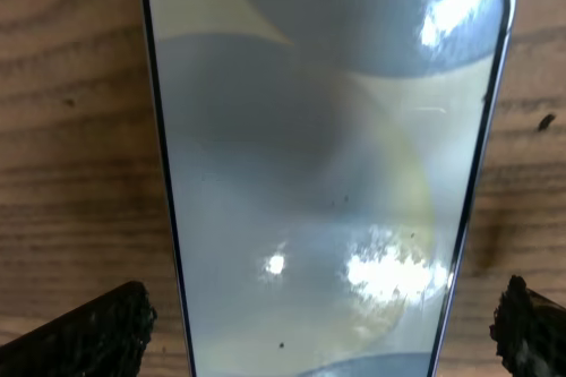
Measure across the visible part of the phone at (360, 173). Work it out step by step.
Real span ≈ 7.5 cm
Edge pixels: (164, 173), (479, 173)
Span in the image = 479 − 164 = 315 px
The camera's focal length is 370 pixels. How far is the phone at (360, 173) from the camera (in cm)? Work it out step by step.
Distance = focal length × real span ÷ span in the image = 370 × 7.5 ÷ 315 = 8.8 cm
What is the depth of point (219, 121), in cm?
8.2
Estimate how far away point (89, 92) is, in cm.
9.0
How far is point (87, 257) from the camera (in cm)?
10.8
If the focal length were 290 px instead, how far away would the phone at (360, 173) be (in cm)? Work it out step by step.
Distance = focal length × real span ÷ span in the image = 290 × 7.5 ÷ 315 = 6.9 cm
